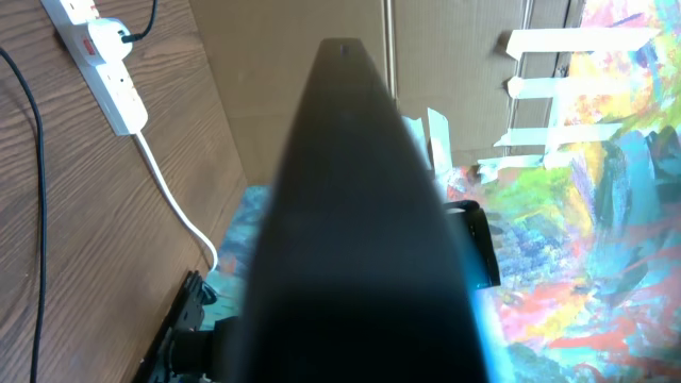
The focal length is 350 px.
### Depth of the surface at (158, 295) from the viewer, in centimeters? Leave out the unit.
55.7

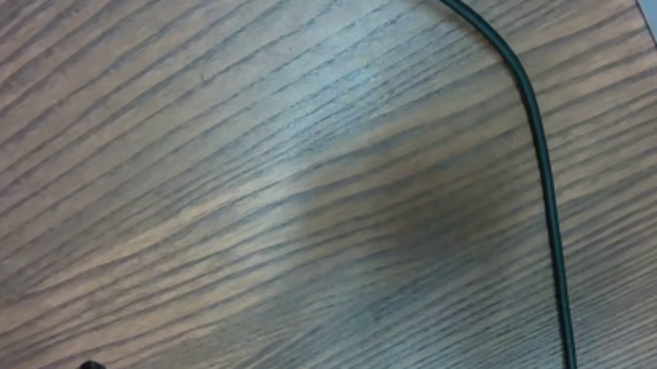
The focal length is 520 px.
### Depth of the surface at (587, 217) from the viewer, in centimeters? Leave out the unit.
21.6

